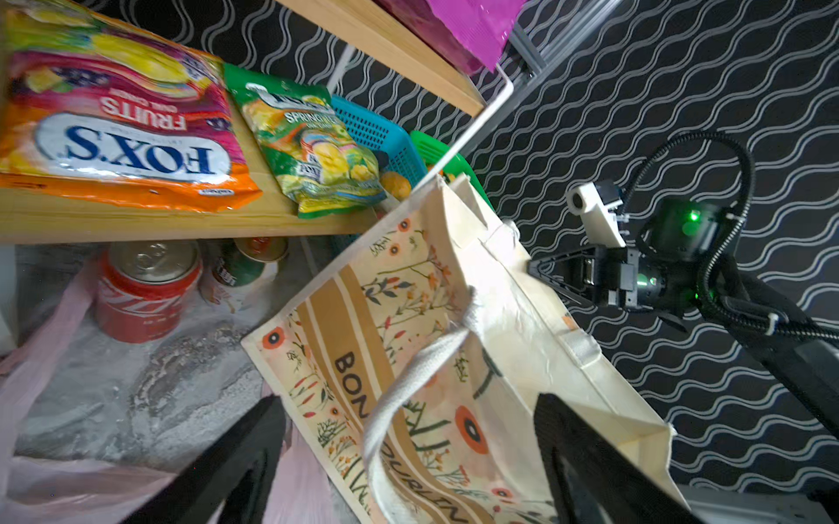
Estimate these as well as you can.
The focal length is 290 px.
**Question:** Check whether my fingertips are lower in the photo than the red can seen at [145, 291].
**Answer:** Yes.

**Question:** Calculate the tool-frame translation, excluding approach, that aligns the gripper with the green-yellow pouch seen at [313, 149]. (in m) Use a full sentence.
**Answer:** The gripper should go 0.097 m to the left and 0.035 m up.

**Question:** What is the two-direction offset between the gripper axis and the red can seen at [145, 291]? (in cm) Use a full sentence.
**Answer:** Move the gripper 20.2 cm to the left and 4.2 cm down.

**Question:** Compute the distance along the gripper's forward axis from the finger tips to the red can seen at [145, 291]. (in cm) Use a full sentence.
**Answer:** The axial distance from the jaws to the red can seen at [145, 291] is 12.6 cm.

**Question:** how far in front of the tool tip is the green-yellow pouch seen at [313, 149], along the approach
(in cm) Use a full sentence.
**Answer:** In the gripper's forward direction, the gap from the tips to the green-yellow pouch seen at [313, 149] measures 25.0 cm.

